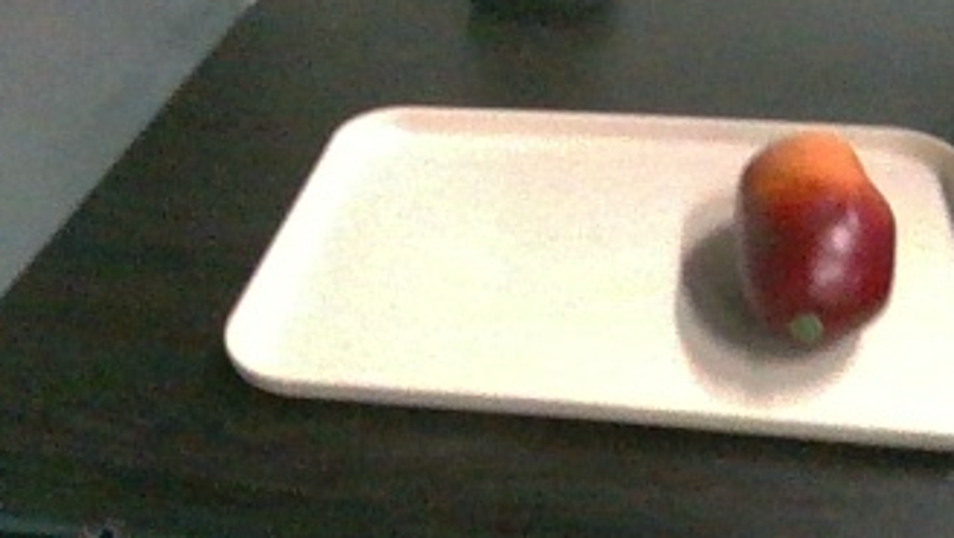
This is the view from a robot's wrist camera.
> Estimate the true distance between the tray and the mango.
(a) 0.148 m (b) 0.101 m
(a) 0.148 m
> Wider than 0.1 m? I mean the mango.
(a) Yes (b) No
(b) No
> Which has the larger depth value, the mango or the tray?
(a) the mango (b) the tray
(b) the tray
